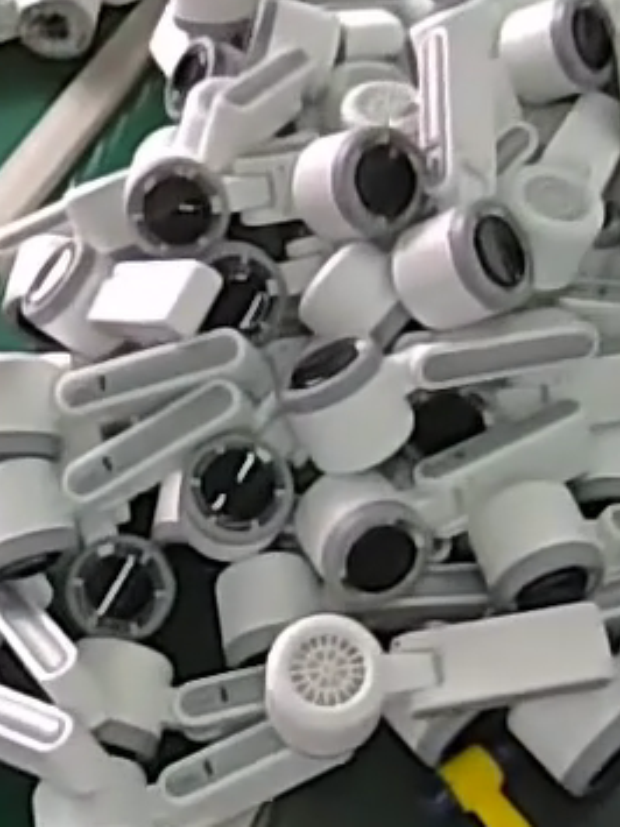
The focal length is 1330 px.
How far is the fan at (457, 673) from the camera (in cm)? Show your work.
Endpoints: (265, 706), (601, 613)
Real span ~ 17.1 cm
Span in the image = sqrt((601 - 265)**2 + (706 - 613)**2) = 349 px
Distance = focal length * real span / span in the image = 1330 * 17.1 / 349 = 65.2 cm
